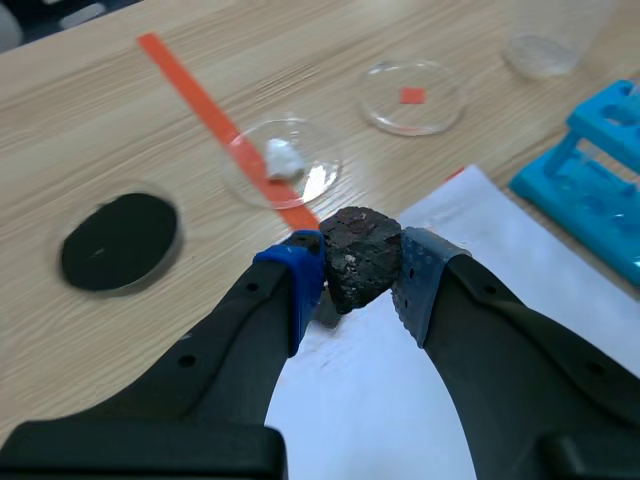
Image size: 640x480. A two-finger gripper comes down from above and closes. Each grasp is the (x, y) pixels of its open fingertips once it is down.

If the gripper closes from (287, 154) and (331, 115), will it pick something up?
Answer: No

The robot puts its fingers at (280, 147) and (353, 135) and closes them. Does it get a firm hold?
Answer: No

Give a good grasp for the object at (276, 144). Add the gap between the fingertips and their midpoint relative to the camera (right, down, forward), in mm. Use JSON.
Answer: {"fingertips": [[252, 167], [316, 157]], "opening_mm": 49, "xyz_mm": [-29, -64, 297]}

